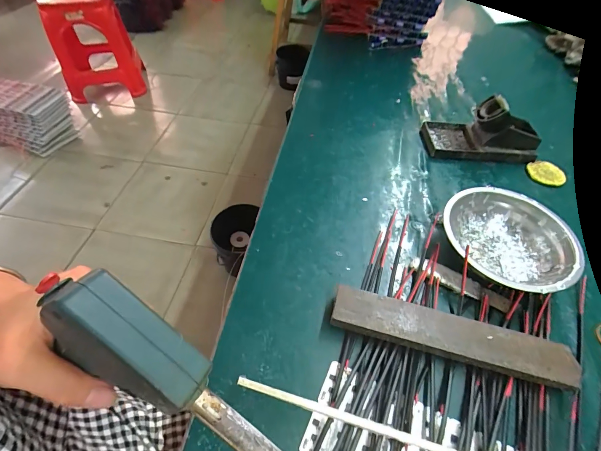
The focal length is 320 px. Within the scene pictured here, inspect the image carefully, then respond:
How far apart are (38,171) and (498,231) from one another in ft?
5.269

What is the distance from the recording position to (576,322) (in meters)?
0.302

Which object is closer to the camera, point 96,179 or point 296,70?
point 96,179

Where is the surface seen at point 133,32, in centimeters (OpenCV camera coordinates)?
(-101.4, -117.0, 193.0)

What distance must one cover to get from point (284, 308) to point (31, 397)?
0.191 metres

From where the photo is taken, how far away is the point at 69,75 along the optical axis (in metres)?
1.482

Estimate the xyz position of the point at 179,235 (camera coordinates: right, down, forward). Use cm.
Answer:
(-44.9, 3.8, 118.1)

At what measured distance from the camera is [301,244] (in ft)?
1.135

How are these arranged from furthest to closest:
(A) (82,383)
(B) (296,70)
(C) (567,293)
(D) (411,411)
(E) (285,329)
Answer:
(B) (296,70)
(C) (567,293)
(E) (285,329)
(D) (411,411)
(A) (82,383)

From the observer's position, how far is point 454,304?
31.4 cm

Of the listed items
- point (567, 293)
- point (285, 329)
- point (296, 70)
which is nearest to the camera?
point (285, 329)

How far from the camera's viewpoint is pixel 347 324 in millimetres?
274

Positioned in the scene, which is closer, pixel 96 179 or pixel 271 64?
pixel 96 179

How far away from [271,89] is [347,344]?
1625 millimetres

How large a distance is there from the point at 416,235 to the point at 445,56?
452 millimetres

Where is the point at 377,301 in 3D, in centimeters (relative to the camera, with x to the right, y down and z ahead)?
(6.9, 6.8, 28.4)

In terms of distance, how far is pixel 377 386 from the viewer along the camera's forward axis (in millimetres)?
258

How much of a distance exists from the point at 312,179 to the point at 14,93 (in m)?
1.465

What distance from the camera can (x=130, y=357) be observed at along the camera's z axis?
15.1 centimetres

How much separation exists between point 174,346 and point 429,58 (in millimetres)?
686

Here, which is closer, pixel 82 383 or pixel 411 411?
pixel 82 383

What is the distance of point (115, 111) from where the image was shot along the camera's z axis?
1629 millimetres

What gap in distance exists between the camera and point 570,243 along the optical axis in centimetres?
31.6
